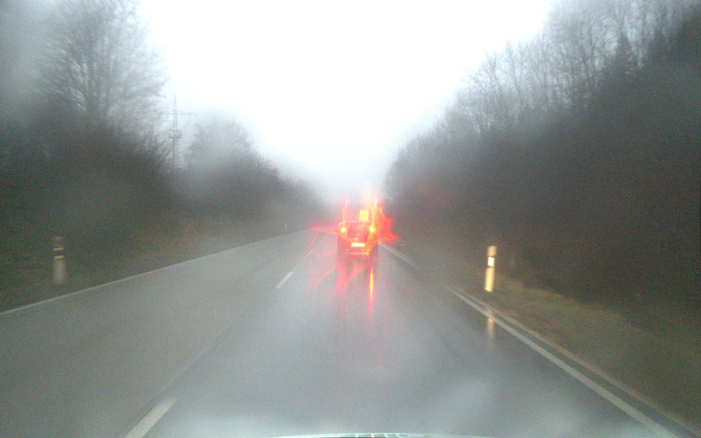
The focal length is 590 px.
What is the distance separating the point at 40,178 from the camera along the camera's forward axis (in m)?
20.8

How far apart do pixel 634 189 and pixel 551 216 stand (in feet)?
17.8

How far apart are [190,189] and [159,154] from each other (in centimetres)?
894

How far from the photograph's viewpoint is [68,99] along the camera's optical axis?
25.4 metres

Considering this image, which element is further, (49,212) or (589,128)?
(589,128)

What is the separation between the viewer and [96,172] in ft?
83.5

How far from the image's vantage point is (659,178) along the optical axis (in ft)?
52.4

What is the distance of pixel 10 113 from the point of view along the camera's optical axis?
19680mm

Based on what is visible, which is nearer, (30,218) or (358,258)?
(30,218)

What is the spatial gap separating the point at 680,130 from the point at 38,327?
558 inches

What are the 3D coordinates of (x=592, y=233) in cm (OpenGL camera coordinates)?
(768, -56, -1919)

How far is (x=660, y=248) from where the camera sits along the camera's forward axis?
1326 centimetres

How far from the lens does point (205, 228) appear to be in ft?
128

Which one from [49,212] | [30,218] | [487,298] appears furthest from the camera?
[49,212]

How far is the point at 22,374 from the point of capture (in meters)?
5.60

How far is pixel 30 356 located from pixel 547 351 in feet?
19.4

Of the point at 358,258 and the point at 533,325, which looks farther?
the point at 358,258

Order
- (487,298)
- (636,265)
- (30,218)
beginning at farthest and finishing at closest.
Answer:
1. (30,218)
2. (636,265)
3. (487,298)

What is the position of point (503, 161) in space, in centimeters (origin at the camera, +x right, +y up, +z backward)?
(890, 308, -3557)

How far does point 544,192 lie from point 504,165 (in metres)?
21.0

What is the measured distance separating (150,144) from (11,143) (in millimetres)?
12498

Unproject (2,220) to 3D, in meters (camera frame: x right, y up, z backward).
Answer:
(-10.44, -0.15, -17.41)

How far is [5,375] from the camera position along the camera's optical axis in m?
5.64
